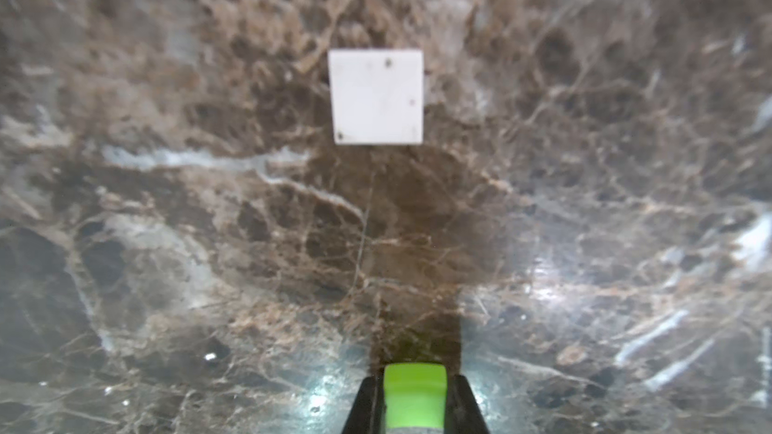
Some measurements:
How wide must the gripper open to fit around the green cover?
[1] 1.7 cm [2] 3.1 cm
1
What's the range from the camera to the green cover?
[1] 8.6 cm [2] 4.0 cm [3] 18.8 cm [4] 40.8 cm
1
